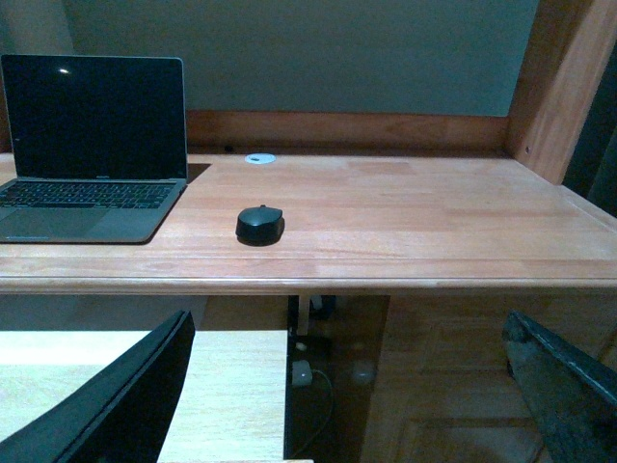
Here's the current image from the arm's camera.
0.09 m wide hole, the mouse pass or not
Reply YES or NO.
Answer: YES
